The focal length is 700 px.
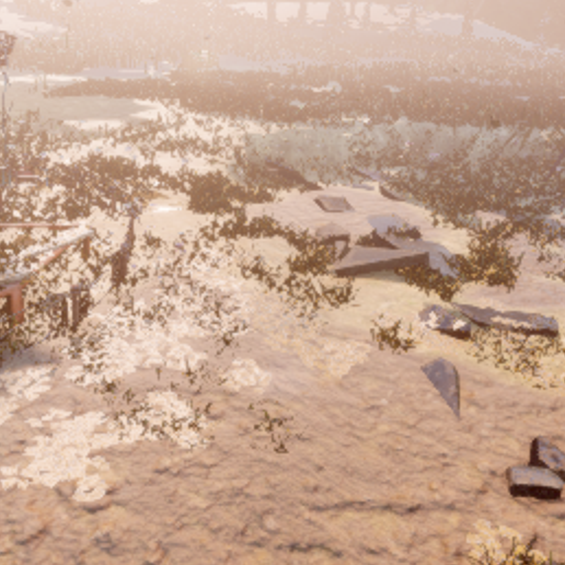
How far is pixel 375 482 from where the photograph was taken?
27.6ft

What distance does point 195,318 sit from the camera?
36.4ft

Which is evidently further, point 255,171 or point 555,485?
point 255,171

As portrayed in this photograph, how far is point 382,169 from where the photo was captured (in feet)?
79.4

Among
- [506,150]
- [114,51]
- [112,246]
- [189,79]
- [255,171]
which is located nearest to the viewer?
[112,246]

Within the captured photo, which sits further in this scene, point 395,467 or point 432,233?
point 432,233

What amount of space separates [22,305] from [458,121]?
22202mm

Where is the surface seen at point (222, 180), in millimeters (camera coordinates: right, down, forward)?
(-1717, -2941, 19370)

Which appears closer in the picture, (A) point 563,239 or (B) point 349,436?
(B) point 349,436

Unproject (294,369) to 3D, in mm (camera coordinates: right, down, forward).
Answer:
(145, 1165, 10260)

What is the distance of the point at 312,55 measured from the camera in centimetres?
5972

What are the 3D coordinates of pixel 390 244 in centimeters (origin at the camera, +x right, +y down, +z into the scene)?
(235, -94, 1562)

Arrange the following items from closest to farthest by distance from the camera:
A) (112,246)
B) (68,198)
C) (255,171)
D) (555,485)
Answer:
(555,485), (112,246), (68,198), (255,171)

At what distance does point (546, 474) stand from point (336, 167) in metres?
15.5

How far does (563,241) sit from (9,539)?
49.2 feet

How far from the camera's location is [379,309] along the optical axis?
1303cm

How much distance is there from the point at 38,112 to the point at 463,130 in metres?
16.4

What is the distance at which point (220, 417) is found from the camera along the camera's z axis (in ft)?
28.7

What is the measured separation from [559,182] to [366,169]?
21.6 ft

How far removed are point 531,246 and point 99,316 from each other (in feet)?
36.0

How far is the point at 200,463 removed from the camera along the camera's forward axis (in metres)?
7.90

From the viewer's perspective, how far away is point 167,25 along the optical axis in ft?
190

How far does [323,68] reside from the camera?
4601 cm
